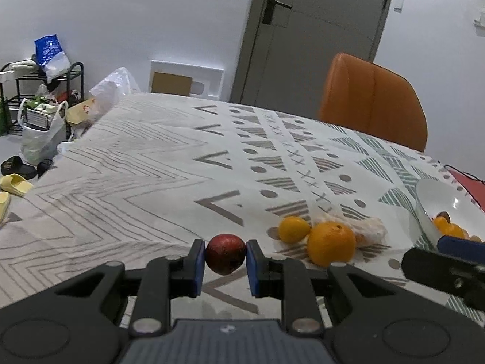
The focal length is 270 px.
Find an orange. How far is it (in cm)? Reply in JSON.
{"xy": [332, 240], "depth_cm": 20.2}
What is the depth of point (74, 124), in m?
1.401
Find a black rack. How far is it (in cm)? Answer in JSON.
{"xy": [76, 70], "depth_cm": 147.0}
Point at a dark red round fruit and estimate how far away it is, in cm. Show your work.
Position in the image: (224, 250)
Opposite edges: (210, 268), (239, 238)
Size in the image = √((239 − 210)² + (268 − 238)²) = 42 px
Real size ≈ 2.2 cm
Distance from the camera = focal length × real size ÷ size in the image = 270 × 2.2 ÷ 42 = 14.1 cm
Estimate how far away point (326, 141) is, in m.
0.439
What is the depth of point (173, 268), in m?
0.100
